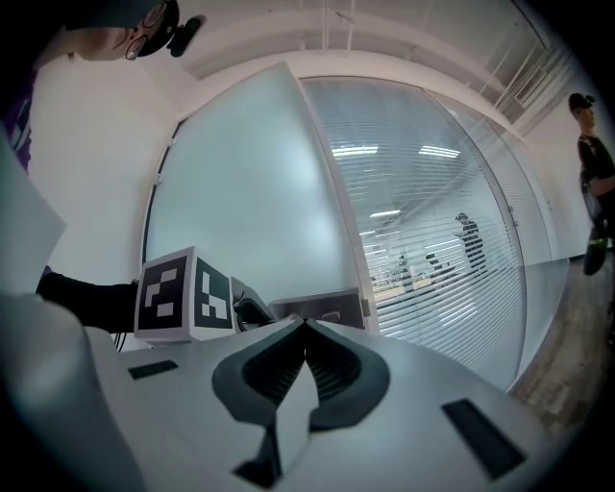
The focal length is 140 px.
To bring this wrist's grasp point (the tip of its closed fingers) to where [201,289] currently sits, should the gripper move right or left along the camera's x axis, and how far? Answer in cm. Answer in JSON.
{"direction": "left", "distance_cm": 7.1}

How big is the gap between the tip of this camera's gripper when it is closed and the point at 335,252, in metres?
0.331

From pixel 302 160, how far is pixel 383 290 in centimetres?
52.0

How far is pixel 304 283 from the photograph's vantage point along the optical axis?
411 millimetres

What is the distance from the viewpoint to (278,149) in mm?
514

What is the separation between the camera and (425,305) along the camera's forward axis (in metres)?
0.368

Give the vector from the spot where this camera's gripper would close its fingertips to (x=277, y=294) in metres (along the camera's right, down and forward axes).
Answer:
(-0.081, 0.084, 0.302)

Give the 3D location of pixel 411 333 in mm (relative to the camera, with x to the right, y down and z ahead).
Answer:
(323, 268, 354)

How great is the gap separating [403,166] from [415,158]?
109 mm

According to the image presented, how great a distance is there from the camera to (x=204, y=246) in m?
0.452

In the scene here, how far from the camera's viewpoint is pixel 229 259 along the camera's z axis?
43.7 cm

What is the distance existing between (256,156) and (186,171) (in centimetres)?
38.8

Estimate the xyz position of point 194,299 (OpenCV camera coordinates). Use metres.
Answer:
(-0.077, 0.035, 0.081)

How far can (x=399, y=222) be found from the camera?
1.389 feet

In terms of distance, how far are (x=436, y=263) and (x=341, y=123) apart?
2.267 feet

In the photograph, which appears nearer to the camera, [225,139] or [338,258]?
[338,258]

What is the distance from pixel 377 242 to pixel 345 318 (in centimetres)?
27.1

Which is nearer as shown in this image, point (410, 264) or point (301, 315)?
point (301, 315)

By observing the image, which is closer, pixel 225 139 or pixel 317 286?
pixel 317 286

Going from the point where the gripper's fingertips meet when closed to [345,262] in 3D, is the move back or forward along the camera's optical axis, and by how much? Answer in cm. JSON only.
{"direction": "forward", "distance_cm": 30.5}

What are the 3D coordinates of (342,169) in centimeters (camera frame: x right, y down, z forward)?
(12.4, -27.5, 46.8)

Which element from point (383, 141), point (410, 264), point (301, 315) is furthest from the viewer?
point (383, 141)

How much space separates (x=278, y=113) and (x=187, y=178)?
21.49 inches

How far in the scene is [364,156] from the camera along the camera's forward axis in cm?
48.2

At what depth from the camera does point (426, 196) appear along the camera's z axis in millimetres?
439

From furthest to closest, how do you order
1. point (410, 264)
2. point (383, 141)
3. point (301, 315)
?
point (383, 141)
point (410, 264)
point (301, 315)

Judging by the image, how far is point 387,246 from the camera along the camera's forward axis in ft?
1.348
